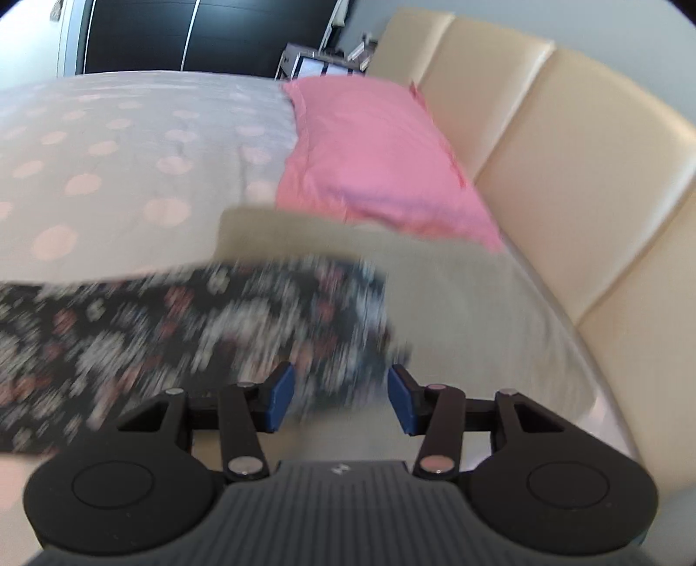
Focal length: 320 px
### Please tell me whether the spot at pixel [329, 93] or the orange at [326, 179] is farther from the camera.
Orange not visible.

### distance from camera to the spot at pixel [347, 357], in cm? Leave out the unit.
23.9

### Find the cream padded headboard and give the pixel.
[566, 153]

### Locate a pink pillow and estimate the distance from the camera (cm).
[370, 161], 53.3 cm

